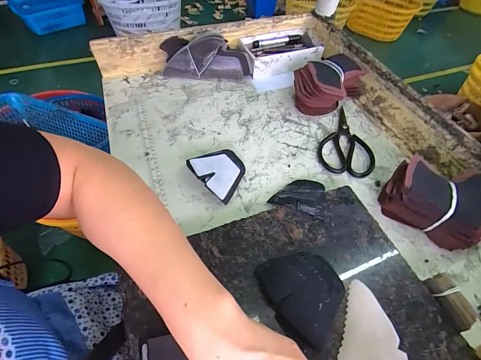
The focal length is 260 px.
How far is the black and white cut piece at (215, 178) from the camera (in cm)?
42.9
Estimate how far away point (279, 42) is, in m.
0.65
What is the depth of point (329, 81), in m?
0.52
